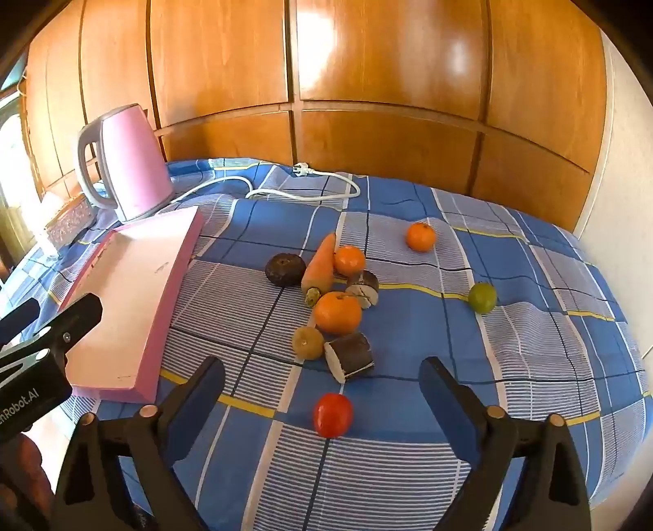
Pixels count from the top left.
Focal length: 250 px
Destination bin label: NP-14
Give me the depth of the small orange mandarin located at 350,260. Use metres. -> 0.262 m
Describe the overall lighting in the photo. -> Bright indoor lighting
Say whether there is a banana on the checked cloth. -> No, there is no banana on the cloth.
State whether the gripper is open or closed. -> Open
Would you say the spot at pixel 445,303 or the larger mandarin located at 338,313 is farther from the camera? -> the spot at pixel 445,303
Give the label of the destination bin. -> NP-14
